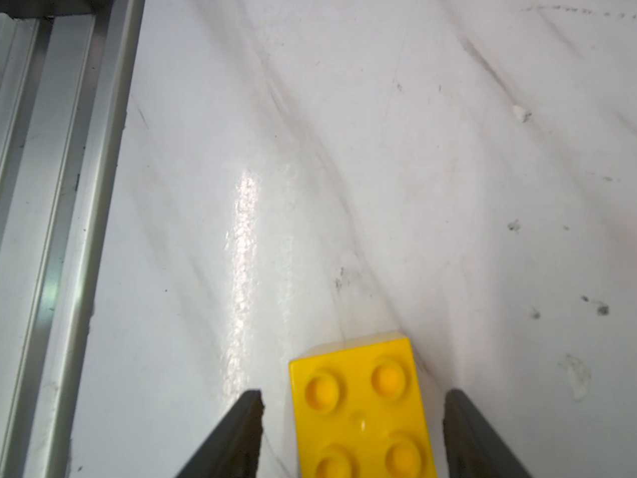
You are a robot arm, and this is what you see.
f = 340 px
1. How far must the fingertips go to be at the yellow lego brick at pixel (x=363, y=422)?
9 mm
